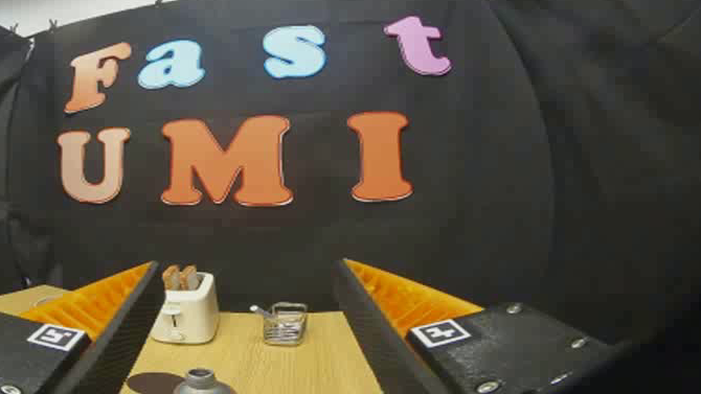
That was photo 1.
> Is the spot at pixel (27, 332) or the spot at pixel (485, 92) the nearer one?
spot at pixel (27, 332)
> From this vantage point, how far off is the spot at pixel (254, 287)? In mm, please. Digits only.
909
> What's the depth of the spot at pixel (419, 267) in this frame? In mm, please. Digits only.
974
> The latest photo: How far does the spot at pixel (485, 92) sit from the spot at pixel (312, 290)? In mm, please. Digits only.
843
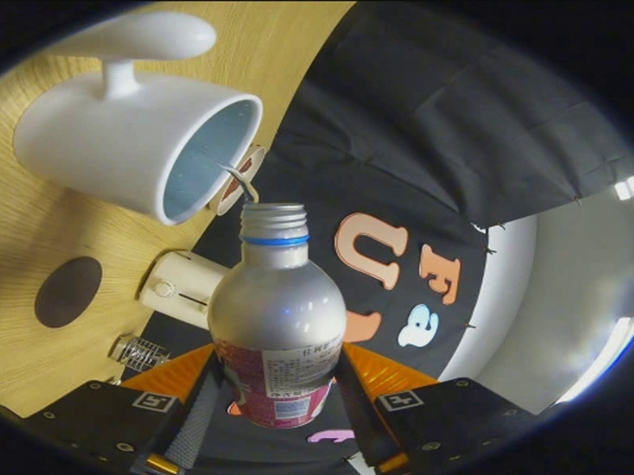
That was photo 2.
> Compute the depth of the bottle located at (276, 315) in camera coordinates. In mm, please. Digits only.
93
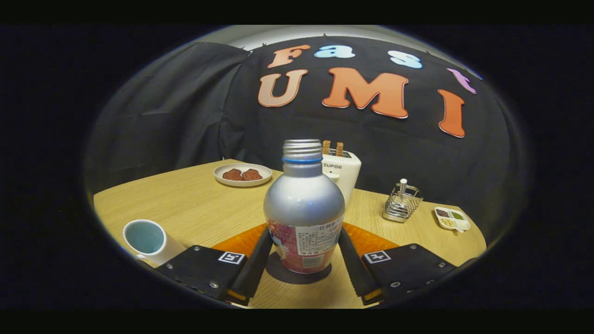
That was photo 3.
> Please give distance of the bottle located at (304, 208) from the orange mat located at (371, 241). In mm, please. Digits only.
64
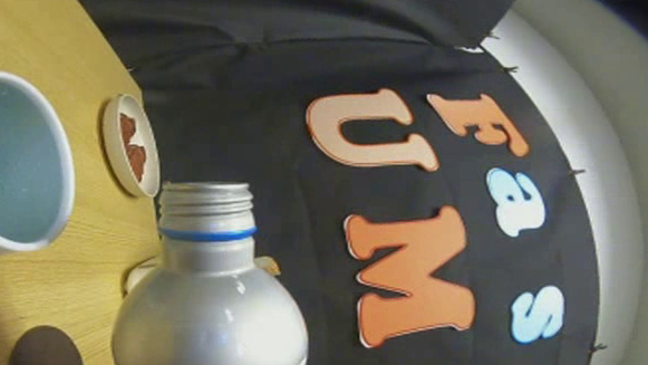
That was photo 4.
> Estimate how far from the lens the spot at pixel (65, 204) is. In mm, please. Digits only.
105
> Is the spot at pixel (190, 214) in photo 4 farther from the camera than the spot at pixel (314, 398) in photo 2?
No
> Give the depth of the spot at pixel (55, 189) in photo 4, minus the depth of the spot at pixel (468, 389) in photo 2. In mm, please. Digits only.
34
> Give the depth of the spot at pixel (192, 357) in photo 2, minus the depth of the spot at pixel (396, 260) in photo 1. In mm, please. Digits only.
-856
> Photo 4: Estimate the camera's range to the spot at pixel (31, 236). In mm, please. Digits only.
89
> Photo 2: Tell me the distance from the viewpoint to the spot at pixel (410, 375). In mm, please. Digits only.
97
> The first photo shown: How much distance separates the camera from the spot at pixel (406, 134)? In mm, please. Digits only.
956
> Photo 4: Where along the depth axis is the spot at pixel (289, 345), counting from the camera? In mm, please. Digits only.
98
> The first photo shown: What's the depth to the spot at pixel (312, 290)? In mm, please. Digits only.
928
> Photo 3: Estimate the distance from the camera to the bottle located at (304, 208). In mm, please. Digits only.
96
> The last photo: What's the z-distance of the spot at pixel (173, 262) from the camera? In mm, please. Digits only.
95
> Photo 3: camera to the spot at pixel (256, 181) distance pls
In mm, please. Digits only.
436
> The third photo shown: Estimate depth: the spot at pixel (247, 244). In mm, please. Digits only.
103
